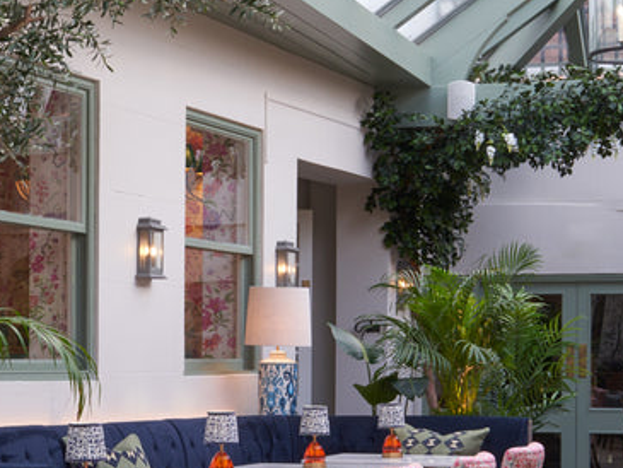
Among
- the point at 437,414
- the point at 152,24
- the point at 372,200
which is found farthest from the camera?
the point at 372,200

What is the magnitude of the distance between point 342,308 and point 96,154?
457 centimetres

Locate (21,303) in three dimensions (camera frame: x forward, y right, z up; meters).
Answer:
(7.62, -1.46, -0.34)

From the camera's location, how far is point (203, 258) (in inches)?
378

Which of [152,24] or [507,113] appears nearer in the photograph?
[152,24]

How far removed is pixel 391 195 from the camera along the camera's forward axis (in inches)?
480

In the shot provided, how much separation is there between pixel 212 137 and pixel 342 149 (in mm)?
2138

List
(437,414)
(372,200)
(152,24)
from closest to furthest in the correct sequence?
(152,24) → (437,414) → (372,200)

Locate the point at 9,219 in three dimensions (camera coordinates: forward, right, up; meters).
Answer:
(7.43, -1.48, 0.08)

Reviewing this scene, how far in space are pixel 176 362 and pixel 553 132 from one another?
12.7ft

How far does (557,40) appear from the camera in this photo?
13.4 meters

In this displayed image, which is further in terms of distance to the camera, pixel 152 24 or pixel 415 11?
pixel 415 11

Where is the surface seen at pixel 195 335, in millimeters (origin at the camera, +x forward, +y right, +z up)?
(9413, -715, -626)

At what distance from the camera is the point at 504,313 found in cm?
1112

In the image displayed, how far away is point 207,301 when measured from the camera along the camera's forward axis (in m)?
9.60

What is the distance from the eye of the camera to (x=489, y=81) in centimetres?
1241

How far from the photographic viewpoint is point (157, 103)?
8830 millimetres

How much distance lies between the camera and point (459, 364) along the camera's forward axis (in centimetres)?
1044

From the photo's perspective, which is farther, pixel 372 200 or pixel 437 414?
pixel 372 200

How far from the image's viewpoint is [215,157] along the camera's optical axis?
32.1ft

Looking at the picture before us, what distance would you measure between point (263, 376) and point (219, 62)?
6.53 ft

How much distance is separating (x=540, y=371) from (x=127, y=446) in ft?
15.6

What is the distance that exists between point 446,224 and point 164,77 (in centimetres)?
383
